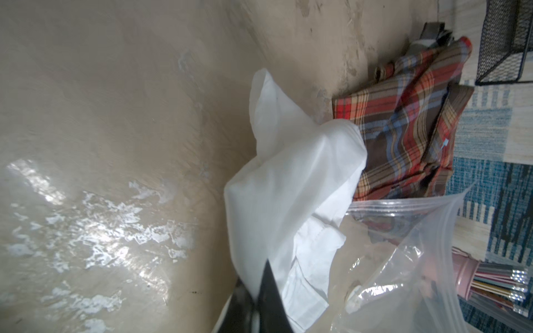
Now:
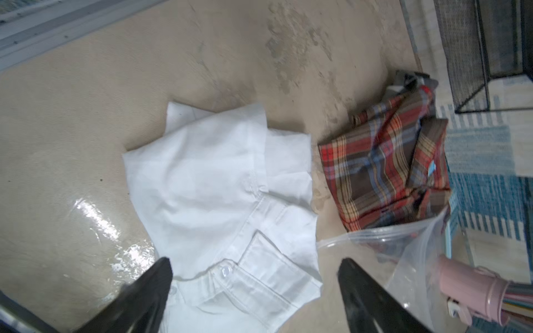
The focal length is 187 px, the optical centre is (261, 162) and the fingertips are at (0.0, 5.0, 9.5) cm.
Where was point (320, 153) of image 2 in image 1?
[334, 110]
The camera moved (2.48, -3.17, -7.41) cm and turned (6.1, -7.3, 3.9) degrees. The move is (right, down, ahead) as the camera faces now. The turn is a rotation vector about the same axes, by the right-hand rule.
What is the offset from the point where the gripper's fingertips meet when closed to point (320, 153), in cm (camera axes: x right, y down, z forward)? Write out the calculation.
In image 1: (334, 110)
Lens distortion: small
With the camera's turn undone = (334, 110) rotated by (-6.1, 7.3, -3.9) degrees = (357, 123)
Parallax in x = 357 − 320 = 37 px
Pixels from centre = 357 − 261 = 96 px
Depth = (focal length × move right − pixels from centre × move ahead) ÷ parallax = (187 × 2.48 − 96 × (-7.41)) ÷ 37 = (463.76 − (-711.36)) ÷ 37 = 1175.12 ÷ 37 = 31.8 cm
Right of the camera = (x − centre x) × depth ÷ focal length = (320 − 261) × 31.8 ÷ 187 = 10.0 cm
Down from the camera = (y − centre y) × depth ÷ focal length = (153 − 162) × 31.8 ÷ 187 = -1.5 cm
From the fingertips = (right, down, depth) − fingertips = (10.0, -1.5, 31.8) − (0.0, 5.0, 9.5) = (10.0, -6.5, 22.3) cm
Between the fingers? no
